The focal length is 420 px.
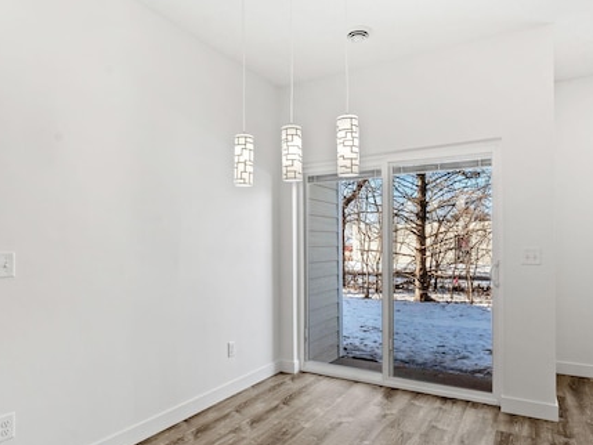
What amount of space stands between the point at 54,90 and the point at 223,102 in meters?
1.41

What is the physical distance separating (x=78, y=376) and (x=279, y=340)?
2095 millimetres

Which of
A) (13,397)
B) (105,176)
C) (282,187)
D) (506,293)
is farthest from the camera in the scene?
(282,187)

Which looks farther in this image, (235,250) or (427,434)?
(235,250)

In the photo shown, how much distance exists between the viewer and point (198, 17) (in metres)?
3.07

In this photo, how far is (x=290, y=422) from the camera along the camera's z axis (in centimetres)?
290

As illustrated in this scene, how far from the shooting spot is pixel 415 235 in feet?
12.0

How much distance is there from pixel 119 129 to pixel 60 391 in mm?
1578

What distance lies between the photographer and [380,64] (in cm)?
380

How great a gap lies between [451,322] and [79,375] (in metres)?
2.80

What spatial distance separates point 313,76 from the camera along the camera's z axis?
4.10m

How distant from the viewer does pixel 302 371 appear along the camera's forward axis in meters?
4.06

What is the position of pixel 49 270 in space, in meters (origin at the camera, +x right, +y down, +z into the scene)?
(-1.32, 0.26, 2.26)

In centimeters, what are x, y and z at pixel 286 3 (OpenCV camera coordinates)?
(-6, -146, 292)

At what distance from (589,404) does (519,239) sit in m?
1.43

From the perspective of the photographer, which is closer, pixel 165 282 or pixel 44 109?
pixel 44 109

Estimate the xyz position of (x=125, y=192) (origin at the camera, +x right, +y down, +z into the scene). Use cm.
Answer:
(-108, -18, 269)

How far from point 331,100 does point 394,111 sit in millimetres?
643

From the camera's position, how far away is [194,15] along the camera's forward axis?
3053 millimetres

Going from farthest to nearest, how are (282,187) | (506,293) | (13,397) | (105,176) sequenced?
(282,187) → (506,293) → (105,176) → (13,397)

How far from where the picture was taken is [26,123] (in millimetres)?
2220

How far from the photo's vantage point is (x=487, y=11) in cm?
298

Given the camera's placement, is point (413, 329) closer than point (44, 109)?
No
